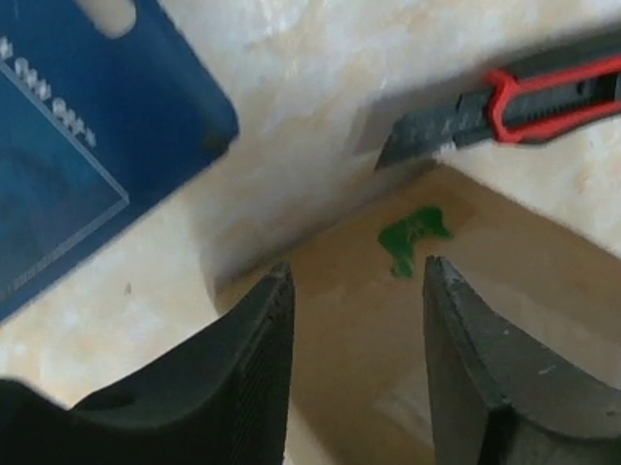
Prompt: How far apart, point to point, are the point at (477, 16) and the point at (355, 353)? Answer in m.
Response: 0.122

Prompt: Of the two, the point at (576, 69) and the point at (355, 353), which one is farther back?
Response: point at (576, 69)

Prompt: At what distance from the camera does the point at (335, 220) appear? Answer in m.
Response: 0.230

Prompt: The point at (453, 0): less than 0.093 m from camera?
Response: no

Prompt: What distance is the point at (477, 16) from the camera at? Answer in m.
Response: 0.220

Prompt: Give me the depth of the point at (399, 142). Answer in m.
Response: 0.212

